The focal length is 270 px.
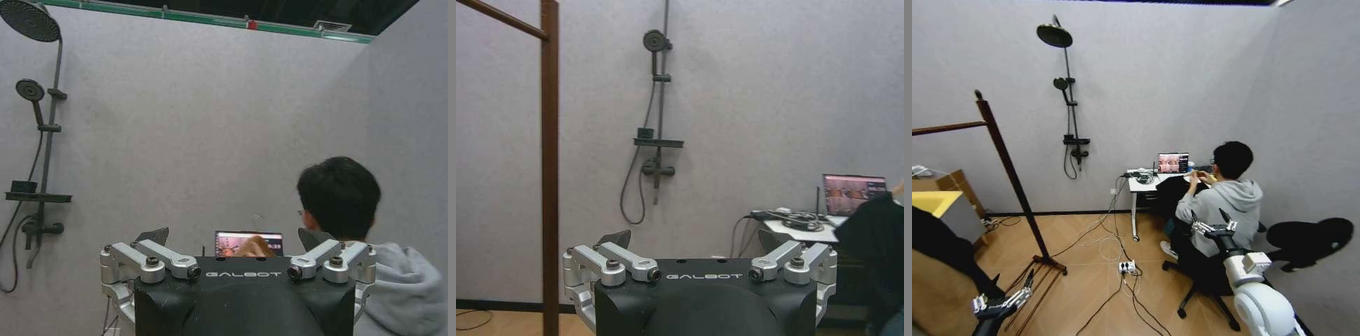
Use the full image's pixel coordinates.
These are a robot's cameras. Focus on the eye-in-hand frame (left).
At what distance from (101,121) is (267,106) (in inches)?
37.64

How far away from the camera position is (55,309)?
143.4cm

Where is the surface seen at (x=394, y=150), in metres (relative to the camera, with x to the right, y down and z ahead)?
(0.924, -0.106, 1.468)

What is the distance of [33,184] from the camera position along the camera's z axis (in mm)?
1402

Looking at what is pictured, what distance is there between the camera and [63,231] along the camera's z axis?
146.7 cm

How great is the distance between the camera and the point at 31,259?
4.471 ft

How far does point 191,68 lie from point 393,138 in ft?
3.90

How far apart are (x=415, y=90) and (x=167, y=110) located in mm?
1291

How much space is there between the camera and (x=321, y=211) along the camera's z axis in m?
0.67

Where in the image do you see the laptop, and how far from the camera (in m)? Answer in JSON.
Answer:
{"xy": [228, 242], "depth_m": 1.370}

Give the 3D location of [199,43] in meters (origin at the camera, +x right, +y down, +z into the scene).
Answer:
(-0.135, -0.751, 1.623)

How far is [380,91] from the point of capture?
1603 millimetres

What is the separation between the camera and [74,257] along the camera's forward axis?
1.46 m

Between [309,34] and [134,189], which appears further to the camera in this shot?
[309,34]

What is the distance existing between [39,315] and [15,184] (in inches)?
27.40

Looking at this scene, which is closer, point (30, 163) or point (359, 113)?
point (30, 163)

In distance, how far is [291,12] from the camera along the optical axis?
401.9 centimetres
